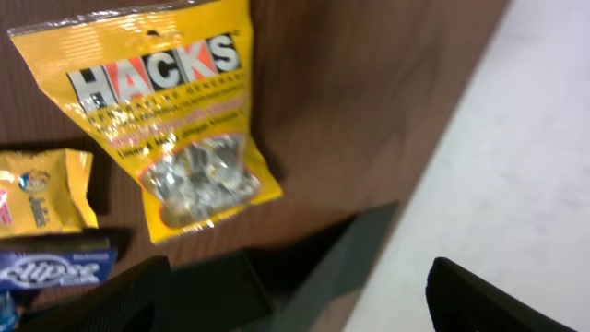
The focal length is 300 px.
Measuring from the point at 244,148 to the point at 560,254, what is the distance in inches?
13.79

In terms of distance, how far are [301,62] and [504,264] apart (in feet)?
1.13

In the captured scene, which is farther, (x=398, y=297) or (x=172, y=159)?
(x=398, y=297)

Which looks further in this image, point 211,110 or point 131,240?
point 131,240

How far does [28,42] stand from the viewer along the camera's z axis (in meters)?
0.14

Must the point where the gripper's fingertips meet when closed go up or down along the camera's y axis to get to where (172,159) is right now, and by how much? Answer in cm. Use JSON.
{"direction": "up", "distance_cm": 3.8}

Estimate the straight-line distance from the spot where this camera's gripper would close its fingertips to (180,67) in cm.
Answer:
13.5

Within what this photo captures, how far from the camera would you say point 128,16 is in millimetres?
155

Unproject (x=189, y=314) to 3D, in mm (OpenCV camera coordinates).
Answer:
(-92, 126, 252)

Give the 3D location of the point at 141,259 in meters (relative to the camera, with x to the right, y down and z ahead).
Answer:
(-0.138, 0.083, 0.263)

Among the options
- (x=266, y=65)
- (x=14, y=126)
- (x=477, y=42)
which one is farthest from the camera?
(x=477, y=42)

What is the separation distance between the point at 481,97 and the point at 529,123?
6.3 centimetres

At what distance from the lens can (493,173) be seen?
0.37m

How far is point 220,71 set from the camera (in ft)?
0.59

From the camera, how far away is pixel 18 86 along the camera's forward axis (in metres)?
0.16

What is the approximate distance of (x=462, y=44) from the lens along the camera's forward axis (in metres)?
0.33

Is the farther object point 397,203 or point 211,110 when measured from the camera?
point 397,203

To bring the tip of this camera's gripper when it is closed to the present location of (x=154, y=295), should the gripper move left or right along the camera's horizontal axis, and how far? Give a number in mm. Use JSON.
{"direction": "left", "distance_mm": 40}

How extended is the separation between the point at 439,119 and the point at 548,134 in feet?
0.37

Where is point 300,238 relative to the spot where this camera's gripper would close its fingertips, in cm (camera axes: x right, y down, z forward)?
(0.4, 5.5, 27.4)

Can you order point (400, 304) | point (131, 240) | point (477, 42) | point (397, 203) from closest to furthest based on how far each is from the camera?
point (131, 240) → point (477, 42) → point (397, 203) → point (400, 304)

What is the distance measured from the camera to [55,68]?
0.15 metres

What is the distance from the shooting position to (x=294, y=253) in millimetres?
380

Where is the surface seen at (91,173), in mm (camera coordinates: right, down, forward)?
(-140, 5, 202)

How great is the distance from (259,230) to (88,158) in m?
0.18

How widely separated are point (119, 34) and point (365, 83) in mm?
204

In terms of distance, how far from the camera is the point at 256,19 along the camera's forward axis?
202 millimetres
